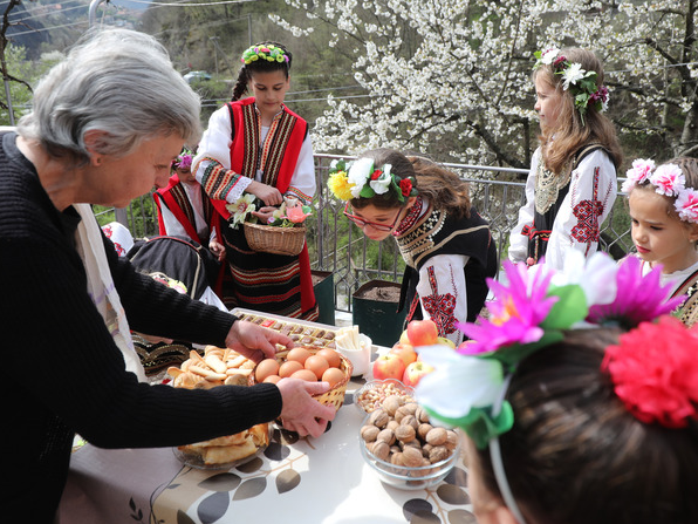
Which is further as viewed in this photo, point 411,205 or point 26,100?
point 26,100

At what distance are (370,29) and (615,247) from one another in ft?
21.4

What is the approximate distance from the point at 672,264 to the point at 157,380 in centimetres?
196

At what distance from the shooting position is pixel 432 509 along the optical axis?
1396 mm

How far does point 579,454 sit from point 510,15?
971 cm

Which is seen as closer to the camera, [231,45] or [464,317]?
[464,317]

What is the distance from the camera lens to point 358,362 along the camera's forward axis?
1.95 meters

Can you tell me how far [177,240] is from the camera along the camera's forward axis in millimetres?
2993

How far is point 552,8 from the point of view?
8.63 metres

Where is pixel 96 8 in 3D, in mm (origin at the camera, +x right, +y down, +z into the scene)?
(-2801, -2805, 6214)

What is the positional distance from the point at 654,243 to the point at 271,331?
1452mm

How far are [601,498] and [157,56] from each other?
4.05ft

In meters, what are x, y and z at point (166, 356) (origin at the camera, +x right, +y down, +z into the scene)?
(-0.68, 0.35, 2.12)

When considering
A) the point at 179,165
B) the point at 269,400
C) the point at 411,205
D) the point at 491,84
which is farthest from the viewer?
the point at 491,84

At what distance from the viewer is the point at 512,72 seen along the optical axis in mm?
9324

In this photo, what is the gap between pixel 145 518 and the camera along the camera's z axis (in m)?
1.45

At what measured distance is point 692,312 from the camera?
210 centimetres

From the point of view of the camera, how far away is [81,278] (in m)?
1.25

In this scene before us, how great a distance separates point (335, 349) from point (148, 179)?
2.88 ft

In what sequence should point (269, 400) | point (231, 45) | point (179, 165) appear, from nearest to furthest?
point (269, 400), point (179, 165), point (231, 45)

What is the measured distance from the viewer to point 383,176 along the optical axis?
8.58 ft

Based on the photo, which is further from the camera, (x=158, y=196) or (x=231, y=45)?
(x=231, y=45)

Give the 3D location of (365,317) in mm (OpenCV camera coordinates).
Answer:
(123, 416, 4386)
